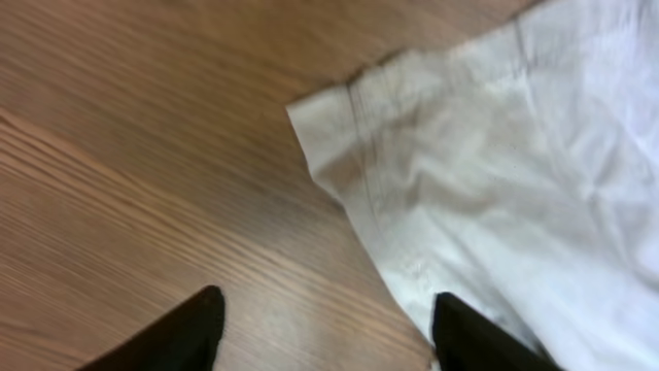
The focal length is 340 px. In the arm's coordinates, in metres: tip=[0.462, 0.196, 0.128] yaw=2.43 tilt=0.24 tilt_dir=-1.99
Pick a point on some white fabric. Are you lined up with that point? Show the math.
White fabric: at (481, 150)
Where the gripper would land: (343, 192)
Gap right in the picture ≈ 0.087 m
Gap up in the picture ≈ 0.030 m
Picture right, in the arm's axes = (cos(yaw), sin(yaw)) = (cos(2.43), sin(2.43)) = (-0.757, 0.653)
Picture up, in the arm's axes = (-sin(yaw), cos(yaw)) = (-0.653, -0.757)
Move = gap right × picture right + gap up × picture up = 0.087 × (-0.757, 0.653) + 0.030 × (-0.653, -0.757) = (-0.085, 0.034) m
Target = tip + move = (0.462, 0.196) + (-0.085, 0.034) = (0.377, 0.230) m
Length of the move = √((-0.085)² + 0.034²) = 0.092 m
Lined up (within 0.02 m)? 0.092 ≥ 0.02, so no
